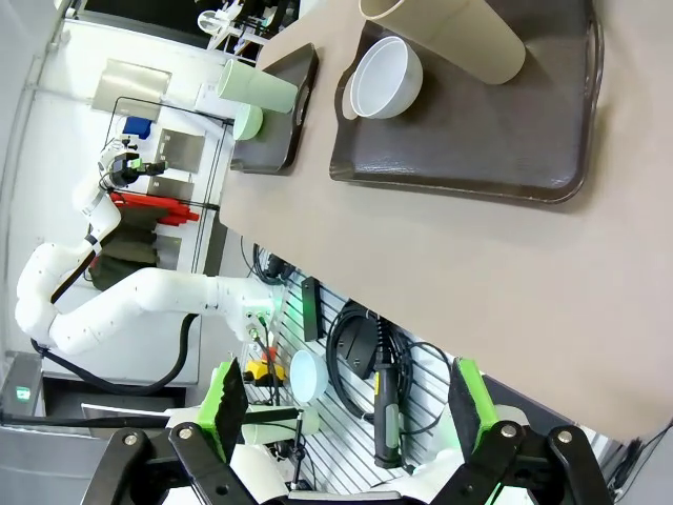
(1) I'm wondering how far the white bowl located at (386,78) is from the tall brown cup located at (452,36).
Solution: 20.5 centimetres
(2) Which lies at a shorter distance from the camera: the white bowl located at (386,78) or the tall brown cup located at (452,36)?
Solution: the tall brown cup
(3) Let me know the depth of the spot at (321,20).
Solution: 73.3 centimetres
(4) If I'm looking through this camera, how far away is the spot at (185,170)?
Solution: 405.1 centimetres
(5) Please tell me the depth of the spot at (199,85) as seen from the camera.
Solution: 386.0 centimetres
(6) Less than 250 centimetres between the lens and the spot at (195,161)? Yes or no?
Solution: no
